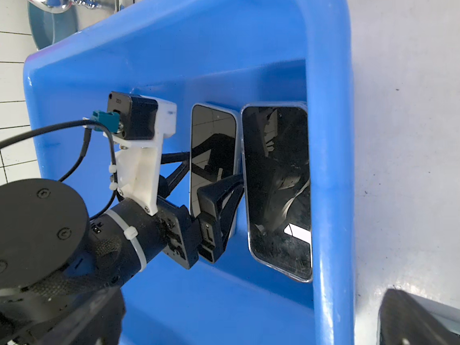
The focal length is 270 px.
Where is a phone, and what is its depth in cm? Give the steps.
Location: (275, 123)
Edges: (273, 103), (281, 272)
Span in the image = sqrt((281 - 273)**2 + (272 - 103)**2) = 169 px
Physical span ~ 14.9 cm
Depth = focal length * physical span / span in the image = 270 * 14.9 / 169 = 23.8 cm
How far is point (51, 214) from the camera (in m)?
0.18
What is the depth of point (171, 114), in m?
0.24
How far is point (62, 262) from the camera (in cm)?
16.3
